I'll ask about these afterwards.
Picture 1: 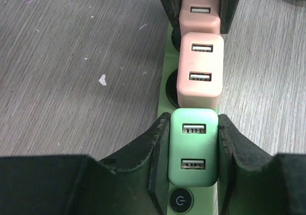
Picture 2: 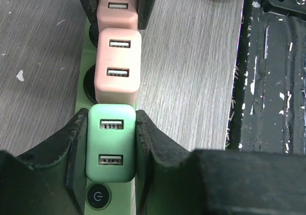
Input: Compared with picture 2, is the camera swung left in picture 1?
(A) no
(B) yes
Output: (B)
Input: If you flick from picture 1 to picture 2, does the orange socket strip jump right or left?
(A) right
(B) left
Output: (B)
